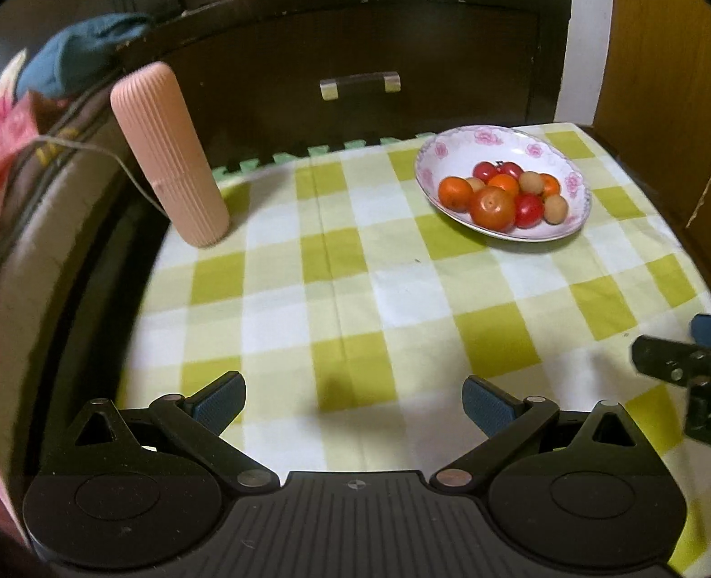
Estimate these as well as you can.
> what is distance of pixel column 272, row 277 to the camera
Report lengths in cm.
From the look of it, pixel column 272, row 277 is 29.6 cm from the camera.
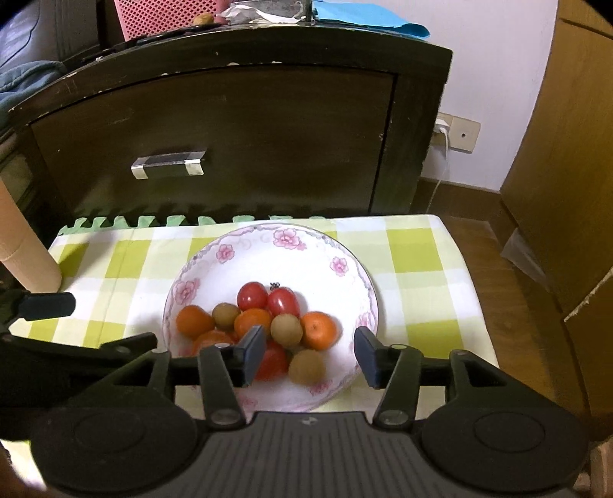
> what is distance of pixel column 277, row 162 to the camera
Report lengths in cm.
From the look of it, pixel column 277, row 162 is 28.0 cm from the camera.
